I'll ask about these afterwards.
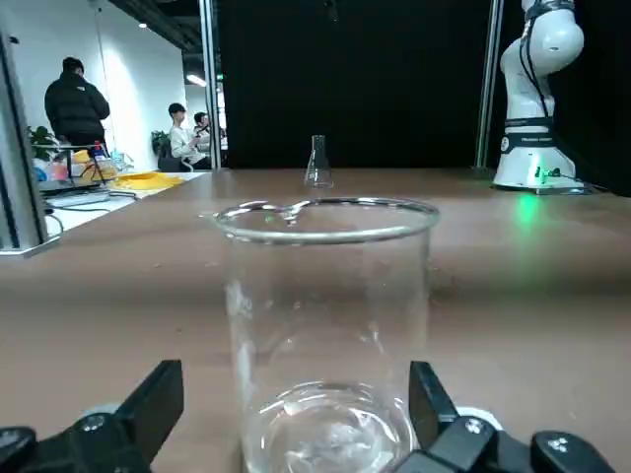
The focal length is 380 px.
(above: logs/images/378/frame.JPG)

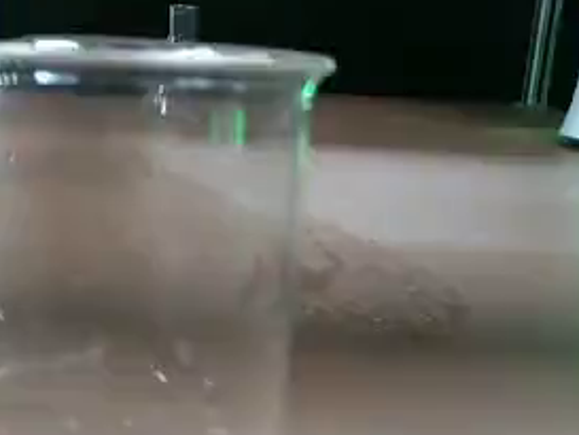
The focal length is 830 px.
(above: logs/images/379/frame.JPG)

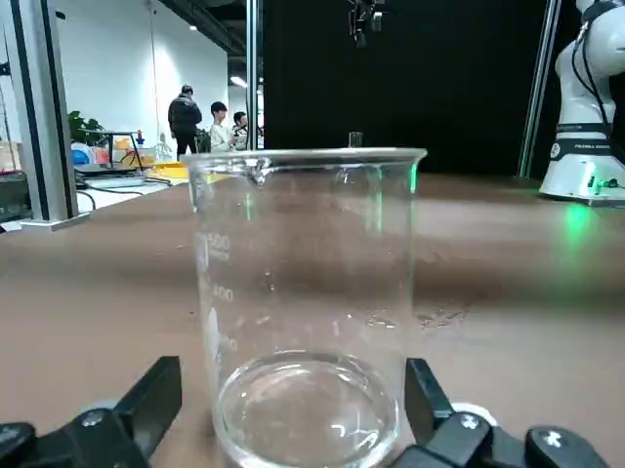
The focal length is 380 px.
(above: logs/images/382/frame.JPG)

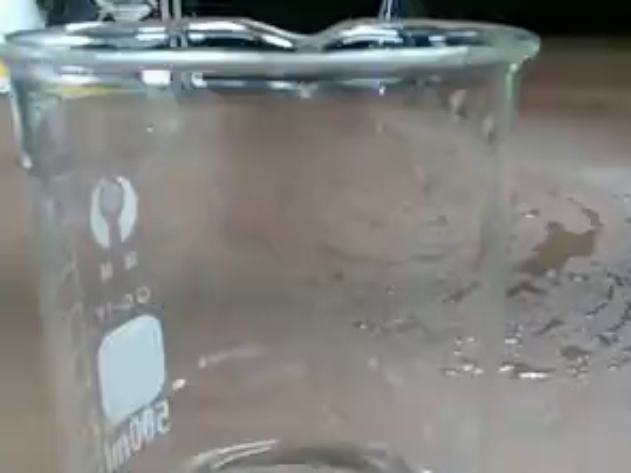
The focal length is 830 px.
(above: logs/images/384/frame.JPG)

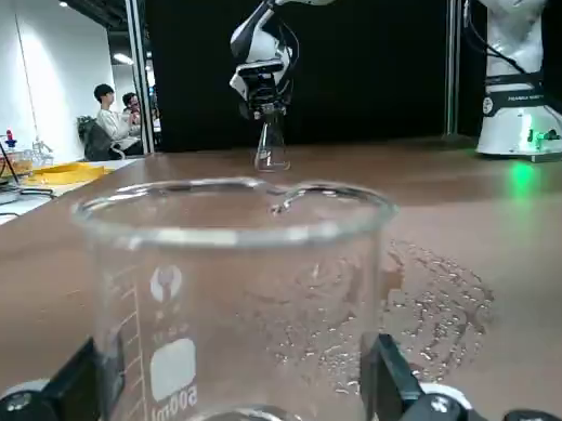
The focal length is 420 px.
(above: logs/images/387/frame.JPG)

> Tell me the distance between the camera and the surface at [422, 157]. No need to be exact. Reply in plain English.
The distance between the camera and the surface at [422, 157] comes out to 3 feet.
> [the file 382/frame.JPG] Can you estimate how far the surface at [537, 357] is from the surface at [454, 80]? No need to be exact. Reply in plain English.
Between the surface at [454, 80] and the surface at [537, 357], the distance is 5 feet.
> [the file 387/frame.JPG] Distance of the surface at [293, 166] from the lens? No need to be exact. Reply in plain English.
The surface at [293, 166] sits 3 feet from the camera.
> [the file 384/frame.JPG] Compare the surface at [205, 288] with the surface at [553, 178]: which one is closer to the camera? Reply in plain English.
When the surface at [205, 288] and the surface at [553, 178] are compared by distance to the camera, the closer is the surface at [205, 288].
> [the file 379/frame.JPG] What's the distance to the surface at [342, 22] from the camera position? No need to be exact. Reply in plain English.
From the lens, the surface at [342, 22] is about 6 feet away.
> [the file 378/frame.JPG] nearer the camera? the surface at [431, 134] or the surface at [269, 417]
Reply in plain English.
Between the surface at [431, 134] and the surface at [269, 417], the one more in the foreground is the surface at [269, 417].
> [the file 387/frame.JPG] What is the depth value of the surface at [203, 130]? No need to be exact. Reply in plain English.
The depth of the surface at [203, 130] is 5 feet.
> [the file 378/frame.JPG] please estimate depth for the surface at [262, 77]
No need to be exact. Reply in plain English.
Seen from the camera, the surface at [262, 77] lies at a depth of 5 feet.
